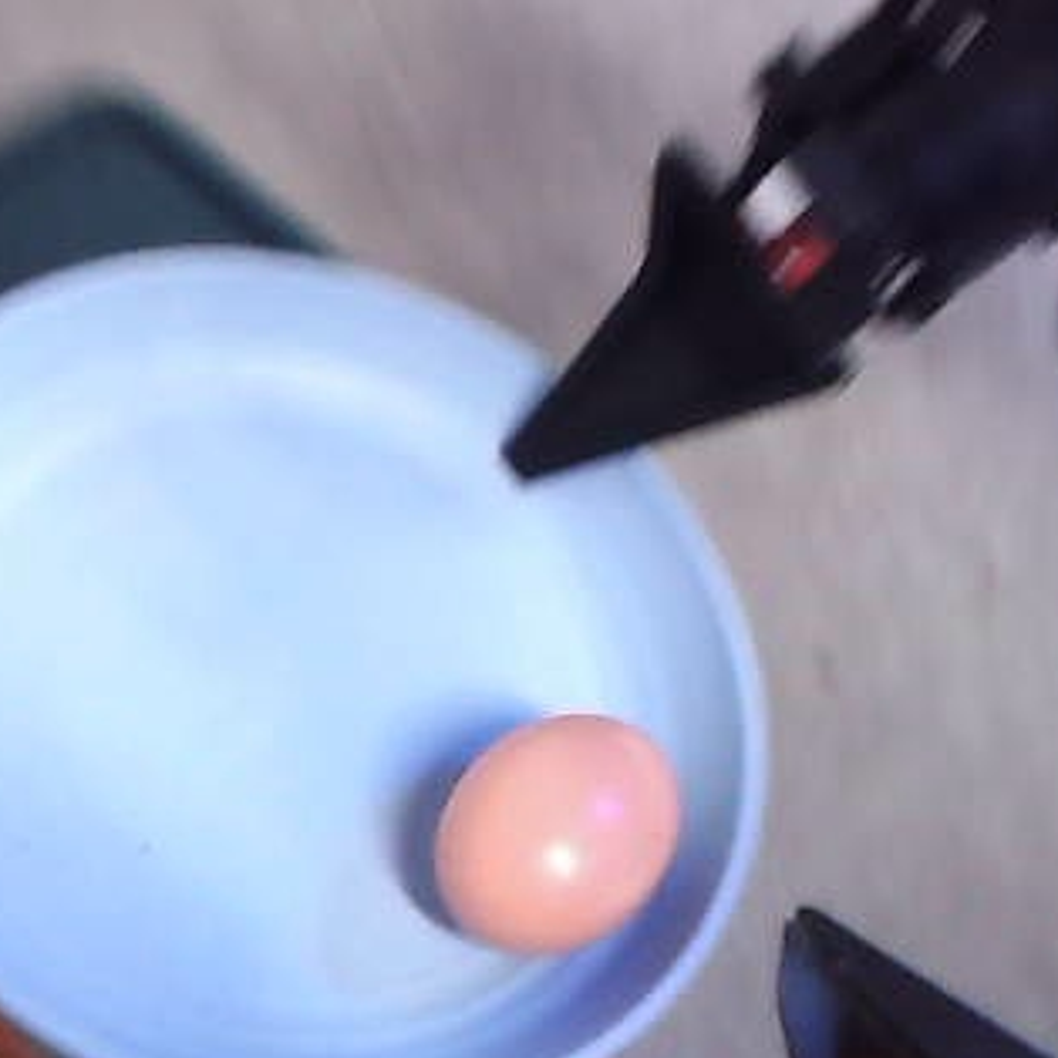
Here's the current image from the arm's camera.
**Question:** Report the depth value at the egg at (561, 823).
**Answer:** Maybe 30.9 centimeters.

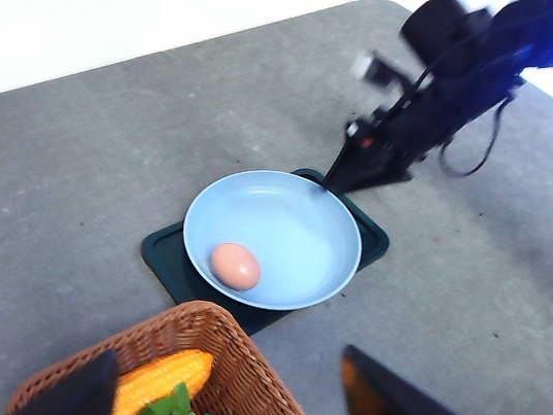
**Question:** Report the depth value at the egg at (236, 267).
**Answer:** Maybe 49.0 centimeters.

